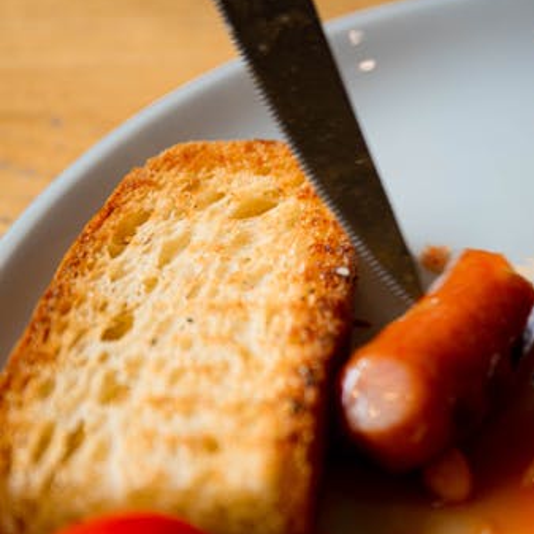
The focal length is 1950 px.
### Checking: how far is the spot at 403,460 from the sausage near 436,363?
16 millimeters

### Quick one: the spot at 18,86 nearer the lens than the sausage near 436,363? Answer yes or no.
no

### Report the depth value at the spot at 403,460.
315 millimeters

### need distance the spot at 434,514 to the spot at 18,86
171 millimeters

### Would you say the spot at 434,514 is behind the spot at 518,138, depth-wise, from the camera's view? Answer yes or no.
no

